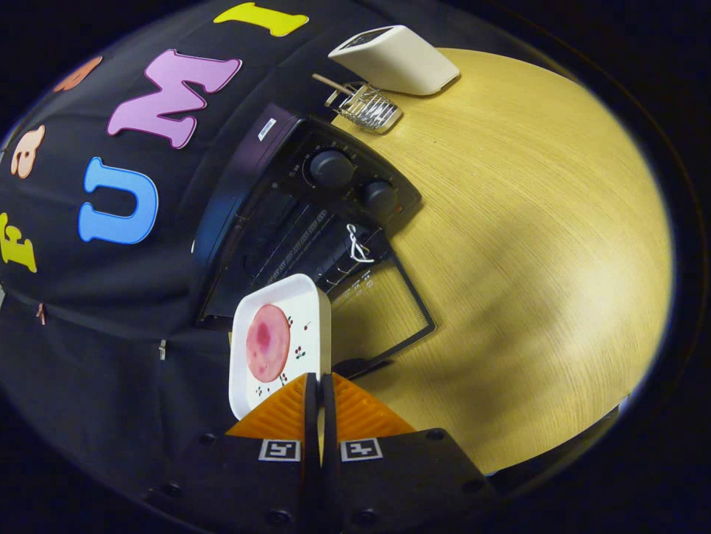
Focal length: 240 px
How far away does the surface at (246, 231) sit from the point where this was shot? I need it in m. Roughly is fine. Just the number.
0.21

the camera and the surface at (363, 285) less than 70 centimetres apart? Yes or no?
Yes.

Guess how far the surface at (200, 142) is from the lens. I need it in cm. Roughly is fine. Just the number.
49

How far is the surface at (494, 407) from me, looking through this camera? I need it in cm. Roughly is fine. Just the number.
17

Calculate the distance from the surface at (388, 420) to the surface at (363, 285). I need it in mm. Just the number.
249

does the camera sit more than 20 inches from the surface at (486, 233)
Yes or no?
No.

